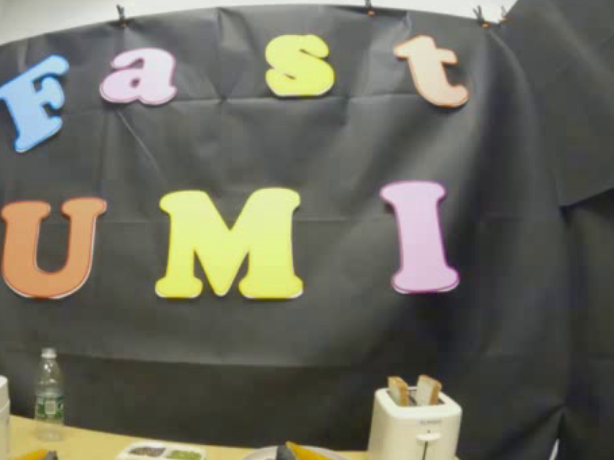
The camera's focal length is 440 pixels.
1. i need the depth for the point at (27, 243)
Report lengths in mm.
1062 millimeters
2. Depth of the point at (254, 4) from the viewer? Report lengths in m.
1.346 meters
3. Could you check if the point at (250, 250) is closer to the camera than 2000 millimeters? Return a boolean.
True
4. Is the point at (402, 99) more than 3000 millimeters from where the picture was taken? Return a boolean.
False
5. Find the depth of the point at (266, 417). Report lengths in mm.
950 millimeters
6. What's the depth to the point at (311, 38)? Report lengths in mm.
1270 millimeters
